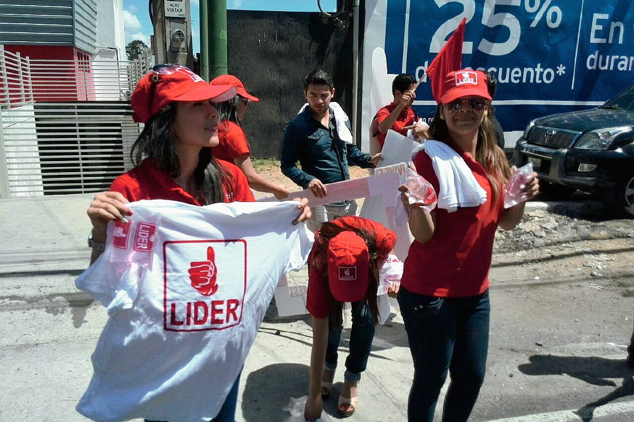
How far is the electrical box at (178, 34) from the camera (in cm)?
544.9
